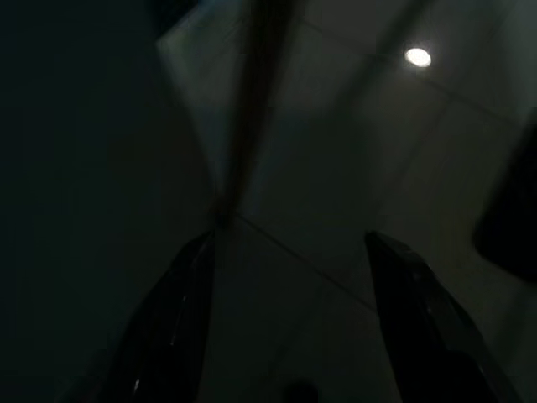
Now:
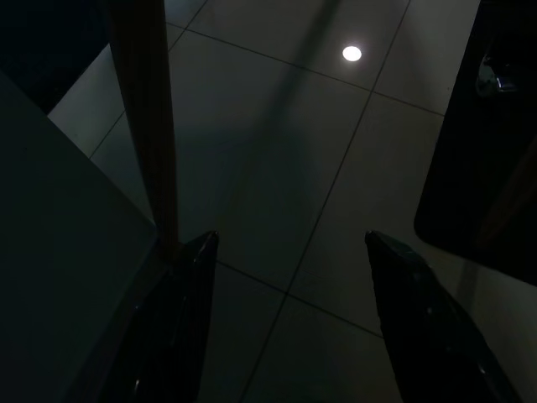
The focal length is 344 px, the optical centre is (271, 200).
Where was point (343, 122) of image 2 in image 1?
[418, 120]
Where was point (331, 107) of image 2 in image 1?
[408, 103]
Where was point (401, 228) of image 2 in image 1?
[462, 237]
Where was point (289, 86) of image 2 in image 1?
[368, 77]
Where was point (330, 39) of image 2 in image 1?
[416, 34]
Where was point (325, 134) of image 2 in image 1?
[397, 130]
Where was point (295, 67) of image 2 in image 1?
[376, 58]
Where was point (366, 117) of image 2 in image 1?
[442, 120]
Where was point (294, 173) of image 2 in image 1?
[360, 164]
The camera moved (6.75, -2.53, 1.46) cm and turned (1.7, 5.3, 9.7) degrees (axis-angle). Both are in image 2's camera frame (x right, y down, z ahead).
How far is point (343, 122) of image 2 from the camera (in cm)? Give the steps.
Match in image 1: (418, 120)
Lens distortion: small
With the camera's turn undone = (418, 120) rotated by (-1.7, -5.3, -9.7) degrees = (367, 113)
Parallax in x = 367 - 343 = 24 px
Pixels from centre = 367 - 271 = 96 px
Depth = (focal length * move right - pixels from centre * move ahead) / parallax = (344 * 6.75 - 96 * 1.46) / 24 = (2322 - 140.16) / 24 = 2181.84 / 24 = 90.9 cm
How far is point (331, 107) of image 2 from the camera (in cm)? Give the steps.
Match in image 1: (408, 103)
Lens distortion: small
With the camera's turn undone = (408, 103) rotated by (-1.7, -5.3, -9.7) degrees = (355, 98)
Parallax in x = 355 - 331 = 24 px
Pixels from centre = 355 - 271 = 84 px
Depth = (focal length * move right - pixels from centre * move ahead) / parallax = (344 * 6.75 - 84 * 1.46) / 24 = (2322 - 122.64) / 24 = 2199.36 / 24 = 91.6 cm
